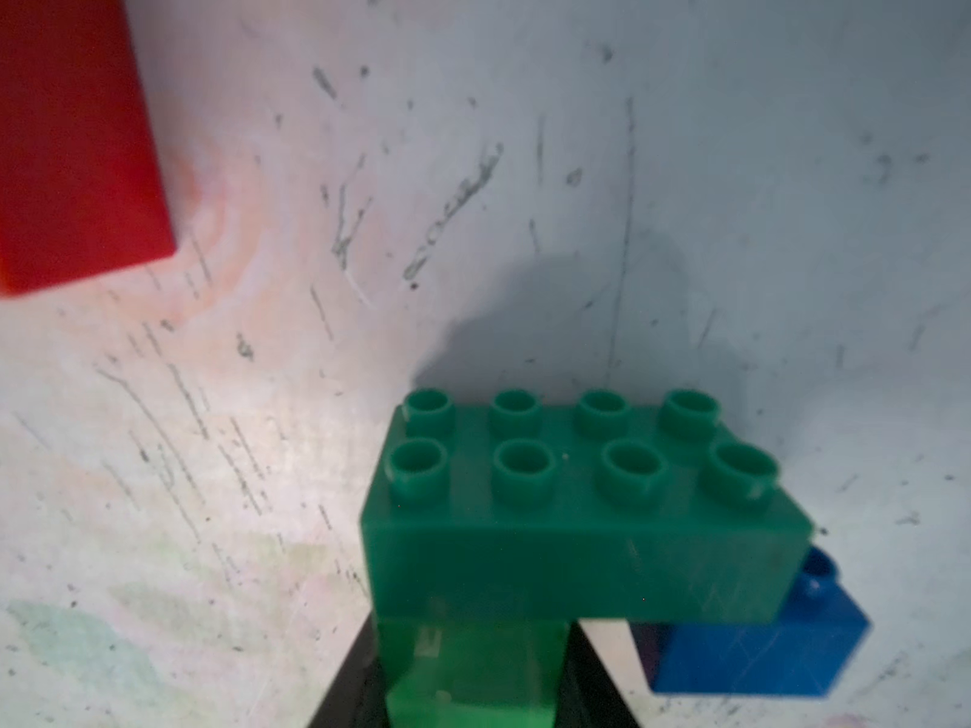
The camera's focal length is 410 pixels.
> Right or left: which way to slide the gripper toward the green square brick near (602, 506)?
right
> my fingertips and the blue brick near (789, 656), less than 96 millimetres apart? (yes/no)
yes
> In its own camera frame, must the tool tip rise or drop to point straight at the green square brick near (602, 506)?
up
